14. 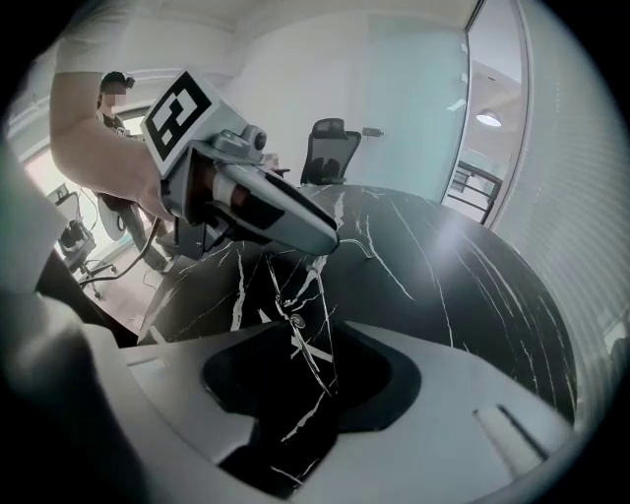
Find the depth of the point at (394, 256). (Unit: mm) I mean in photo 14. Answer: About 203 mm from the camera.
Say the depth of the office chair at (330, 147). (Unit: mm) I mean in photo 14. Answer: The office chair at (330, 147) sits about 1178 mm away.
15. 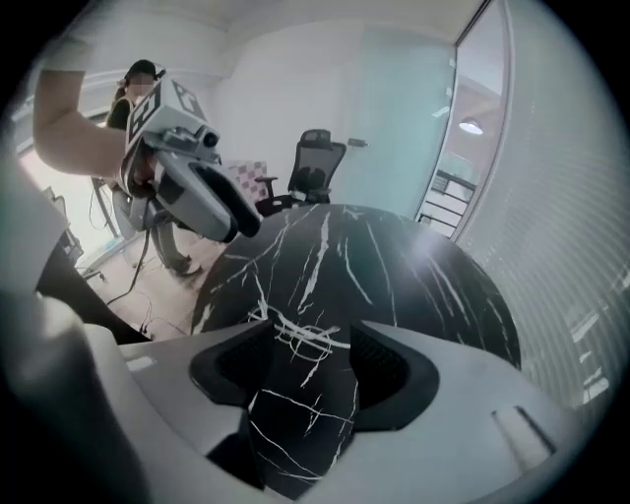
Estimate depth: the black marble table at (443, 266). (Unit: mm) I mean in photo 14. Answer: It's roughly 186 mm from the lens.
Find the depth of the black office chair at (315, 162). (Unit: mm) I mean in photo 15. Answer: It's roughly 1303 mm from the lens.
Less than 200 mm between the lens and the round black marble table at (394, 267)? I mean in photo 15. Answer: no
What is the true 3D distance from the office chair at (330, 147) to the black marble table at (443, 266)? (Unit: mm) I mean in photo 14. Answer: Just about 1367 mm.
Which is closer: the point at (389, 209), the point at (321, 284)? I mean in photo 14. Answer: Looks like the point at (321, 284).
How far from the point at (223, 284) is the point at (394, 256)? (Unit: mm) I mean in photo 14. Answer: Approximately 231 mm.
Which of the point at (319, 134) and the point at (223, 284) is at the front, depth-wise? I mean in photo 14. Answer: I'd say the point at (223, 284).
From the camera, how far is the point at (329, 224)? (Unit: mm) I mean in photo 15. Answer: I'd estimate 469 mm.
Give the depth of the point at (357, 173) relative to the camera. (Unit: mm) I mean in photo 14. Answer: I'd estimate 1447 mm.
